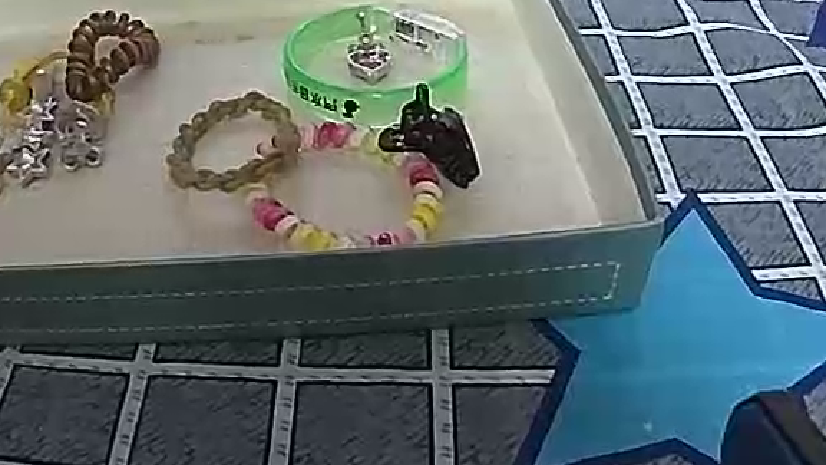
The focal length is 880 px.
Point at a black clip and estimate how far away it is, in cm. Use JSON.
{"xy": [436, 141], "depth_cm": 29.8}
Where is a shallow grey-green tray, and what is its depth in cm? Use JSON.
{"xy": [200, 294], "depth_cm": 23.9}
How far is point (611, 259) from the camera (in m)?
0.240
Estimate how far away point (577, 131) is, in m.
0.318
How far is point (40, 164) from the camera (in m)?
0.316
